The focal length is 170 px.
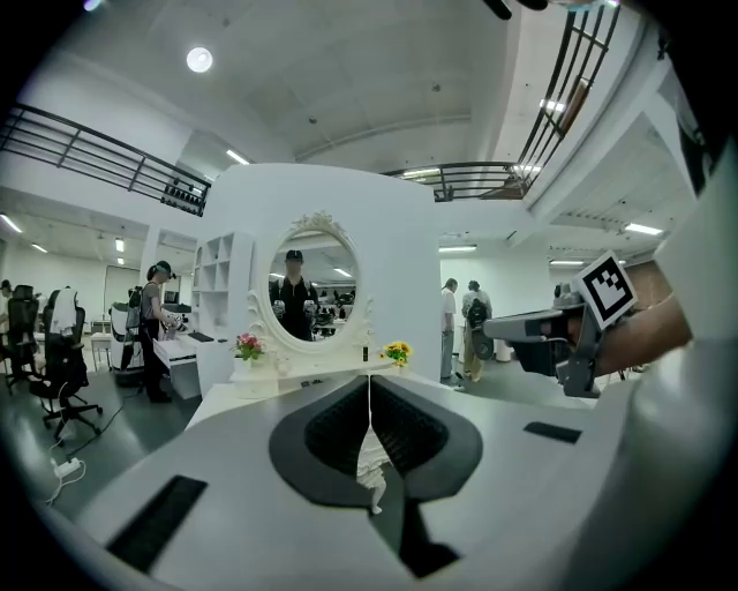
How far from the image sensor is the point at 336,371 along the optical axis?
0.73 metres

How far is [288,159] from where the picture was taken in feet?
14.59

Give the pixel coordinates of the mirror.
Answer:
[315,278]

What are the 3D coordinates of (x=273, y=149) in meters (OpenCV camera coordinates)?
(-2.784, -4.228, 3.864)

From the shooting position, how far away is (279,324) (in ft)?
2.37

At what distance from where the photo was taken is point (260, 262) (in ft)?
2.28

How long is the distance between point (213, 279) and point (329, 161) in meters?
5.10

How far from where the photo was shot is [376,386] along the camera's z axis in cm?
9.5

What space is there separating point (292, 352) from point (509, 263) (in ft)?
14.96

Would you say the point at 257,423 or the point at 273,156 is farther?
the point at 273,156

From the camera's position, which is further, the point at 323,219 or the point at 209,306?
the point at 209,306

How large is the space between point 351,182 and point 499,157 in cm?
458.9

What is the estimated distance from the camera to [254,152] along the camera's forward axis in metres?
3.50

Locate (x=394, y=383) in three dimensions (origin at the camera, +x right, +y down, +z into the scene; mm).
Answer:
(15, 51, 91)

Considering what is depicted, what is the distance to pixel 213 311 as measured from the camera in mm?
1749

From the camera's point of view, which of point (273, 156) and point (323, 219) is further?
point (273, 156)

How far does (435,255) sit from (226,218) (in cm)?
261.0

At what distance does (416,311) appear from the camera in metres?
1.13
